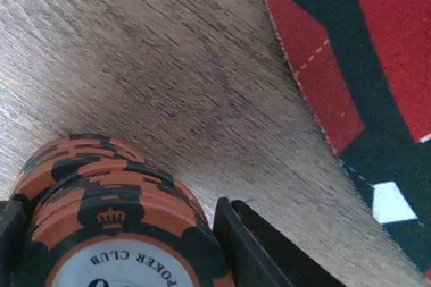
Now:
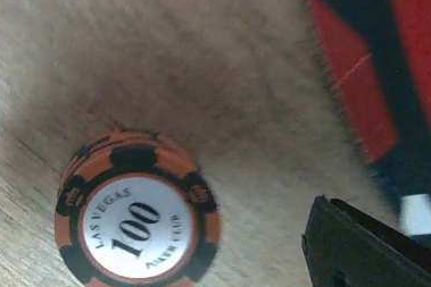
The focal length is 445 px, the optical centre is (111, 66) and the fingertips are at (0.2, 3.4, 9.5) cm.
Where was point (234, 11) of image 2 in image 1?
[182, 1]
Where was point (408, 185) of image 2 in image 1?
[376, 173]
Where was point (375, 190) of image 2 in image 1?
[343, 180]
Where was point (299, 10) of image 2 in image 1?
out of view
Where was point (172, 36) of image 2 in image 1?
[116, 33]
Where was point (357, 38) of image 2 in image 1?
[315, 23]
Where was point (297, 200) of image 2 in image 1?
[263, 195]
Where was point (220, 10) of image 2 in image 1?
[166, 1]
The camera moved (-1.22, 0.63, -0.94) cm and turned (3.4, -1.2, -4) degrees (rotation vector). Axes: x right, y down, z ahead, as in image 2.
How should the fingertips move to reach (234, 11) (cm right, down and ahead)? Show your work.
Same point in image 1: (182, 1)
Lens distortion: small
Corrected for the turn = (182, 1) rotated by (-3.4, 1.2, 4) degrees = (195, 33)
Parallax in x = 195 - 234 = -39 px
Pixels from centre = 195 - 111 = 84 px
Depth = (focal length * move right - pixels from centre * move ahead) / parallax = (445 * (-1.22) - 84 * (-0.94)) / (-39) = (-542.9 - (-78.96)) / (-39) = -463.94 / (-39) = 11.9 cm
Right of the camera = (x - centre x) * depth / focal length = (234 - 111) * 11.9 / 445 = 3.3 cm
Down from the camera = (y - centre y) * depth / focal length = (11 - 66) * 11.9 / 445 = -1.5 cm
From the fingertips = (right, down, depth) - fingertips = (3.3, -1.5, 11.9) - (0.2, 3.4, 9.5) = (3.1, -4.9, 2.4) cm
Between the fingers? no
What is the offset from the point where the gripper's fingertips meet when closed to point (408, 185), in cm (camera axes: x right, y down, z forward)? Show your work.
Same point in image 1: (376, 173)
Lens distortion: small
Corrected for the turn = (376, 173) rotated by (-3.4, 1.2, 4) degrees = (384, 222)
Parallax in y = 222 - 185 = 37 px
Pixels from centre = 222 - 66 = 156 px
Depth = (focal length * move down - pixels from centre * move ahead) / parallax = (445 * 0.63 - 156 * (-0.94)) / 37 = (280.35 - (-146.64)) / 37 = 426.99 / 37 = 11.5 cm
Right of the camera = (x - centre x) * depth / focal length = (408 - 111) * 11.5 / 445 = 7.7 cm
Down from the camera = (y - centre y) * depth / focal length = (185 - 66) * 11.5 / 445 = 3.1 cm
From the fingertips = (right, down, depth) - fingertips = (7.7, 3.1, 11.5) - (0.2, 3.4, 9.5) = (7.5, -0.3, 2.0) cm
Between the fingers? no
